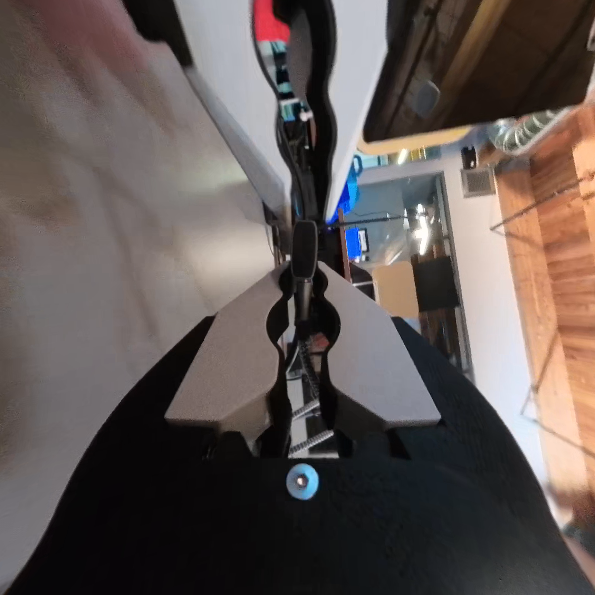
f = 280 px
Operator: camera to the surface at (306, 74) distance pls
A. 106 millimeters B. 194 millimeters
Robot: A. 106 millimeters
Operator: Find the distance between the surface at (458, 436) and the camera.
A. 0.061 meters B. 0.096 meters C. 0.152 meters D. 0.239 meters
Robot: A. 0.061 meters
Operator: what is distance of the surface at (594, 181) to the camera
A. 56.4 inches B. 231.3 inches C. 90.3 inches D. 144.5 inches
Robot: C. 90.3 inches
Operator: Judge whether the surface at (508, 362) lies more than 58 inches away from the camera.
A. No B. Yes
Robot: B. Yes
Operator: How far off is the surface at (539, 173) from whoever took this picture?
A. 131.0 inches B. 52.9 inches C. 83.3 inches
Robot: A. 131.0 inches
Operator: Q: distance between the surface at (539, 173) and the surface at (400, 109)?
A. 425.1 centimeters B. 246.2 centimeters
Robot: A. 425.1 centimeters
